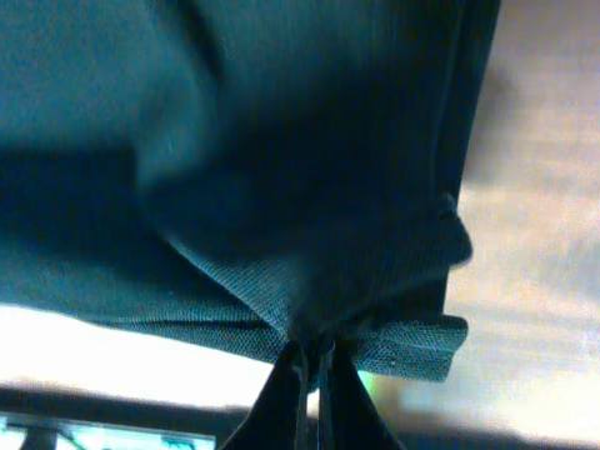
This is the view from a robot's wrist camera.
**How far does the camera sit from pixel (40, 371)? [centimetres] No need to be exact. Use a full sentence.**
In camera coordinates, pixel (40, 371) has a depth of 29 cm.

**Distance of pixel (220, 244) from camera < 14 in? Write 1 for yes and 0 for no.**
1

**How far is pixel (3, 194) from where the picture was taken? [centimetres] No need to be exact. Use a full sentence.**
The camera is separated from pixel (3, 194) by 15 cm.

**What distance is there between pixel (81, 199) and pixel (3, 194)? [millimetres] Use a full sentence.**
In the real scene, pixel (81, 199) and pixel (3, 194) are separated by 31 mm, point to point.

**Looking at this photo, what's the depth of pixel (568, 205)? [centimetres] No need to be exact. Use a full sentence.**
Pixel (568, 205) is at a depth of 12 cm.

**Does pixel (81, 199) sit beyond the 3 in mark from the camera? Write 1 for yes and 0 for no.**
1

